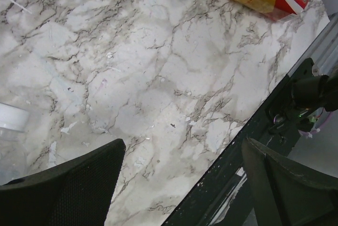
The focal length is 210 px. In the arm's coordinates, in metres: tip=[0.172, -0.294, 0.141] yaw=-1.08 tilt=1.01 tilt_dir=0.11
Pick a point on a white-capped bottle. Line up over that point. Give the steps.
White-capped bottle: pixel (4, 121)
Spot straight below the gripper: (132, 134)
Error right in the picture ≈ -0.115 m
Error up in the picture ≈ 0.015 m
Picture right, in the arm's axes = (cos(yaw), sin(yaw)) = (cos(-1.08), sin(-1.08)) = (0.471, -0.882)
Picture up, in the arm's axes = (-sin(yaw), cos(yaw)) = (0.882, 0.471)
Move = error right × picture right + error up × picture up = -0.115 × (0.471, -0.882) + 0.015 × (0.882, 0.471) = (-0.041, 0.108) m
Goal = tip + move = (0.172, -0.294) + (-0.041, 0.108) = (0.131, -0.186) m
Length of the move = √((-0.041)² + 0.108²) = 0.116 m
Lined up before the move (within 0.02 m)? 0.116 ≥ 0.02, so no
